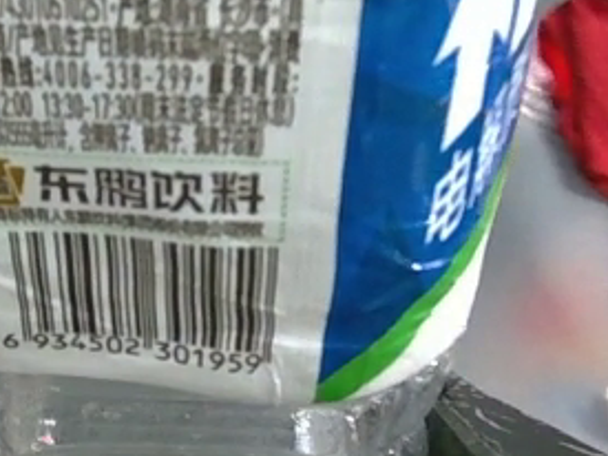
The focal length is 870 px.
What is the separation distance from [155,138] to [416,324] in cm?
2.9

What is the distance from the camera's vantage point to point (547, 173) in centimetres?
83.9

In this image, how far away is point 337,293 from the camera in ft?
0.238

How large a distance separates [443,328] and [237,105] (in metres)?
0.031

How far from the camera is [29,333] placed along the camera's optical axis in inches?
2.95

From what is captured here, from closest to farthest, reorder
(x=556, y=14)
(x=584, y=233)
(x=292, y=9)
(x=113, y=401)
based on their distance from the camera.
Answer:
(x=292, y=9) → (x=113, y=401) → (x=584, y=233) → (x=556, y=14)

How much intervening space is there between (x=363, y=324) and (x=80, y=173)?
0.027 m

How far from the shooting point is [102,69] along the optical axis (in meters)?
0.062

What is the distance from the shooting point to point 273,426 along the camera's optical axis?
3.39 inches

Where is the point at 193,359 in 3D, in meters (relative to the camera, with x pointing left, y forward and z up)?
(0.010, 0.077, -0.012)

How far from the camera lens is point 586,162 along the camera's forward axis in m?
0.870

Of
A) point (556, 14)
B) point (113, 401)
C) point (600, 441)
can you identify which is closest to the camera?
point (113, 401)

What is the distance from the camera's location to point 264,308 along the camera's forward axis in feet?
0.239

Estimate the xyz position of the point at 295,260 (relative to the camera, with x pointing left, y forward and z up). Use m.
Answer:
(0.001, 0.070, -0.003)

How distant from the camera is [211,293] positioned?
0.072m

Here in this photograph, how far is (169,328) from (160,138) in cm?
1.8

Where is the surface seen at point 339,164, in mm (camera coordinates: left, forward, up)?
(-2, 66, 5)

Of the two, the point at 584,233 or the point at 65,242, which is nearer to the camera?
the point at 65,242

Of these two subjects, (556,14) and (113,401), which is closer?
(113,401)

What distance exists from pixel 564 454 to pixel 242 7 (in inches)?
2.39

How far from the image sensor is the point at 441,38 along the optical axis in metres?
0.063

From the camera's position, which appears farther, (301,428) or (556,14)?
(556,14)
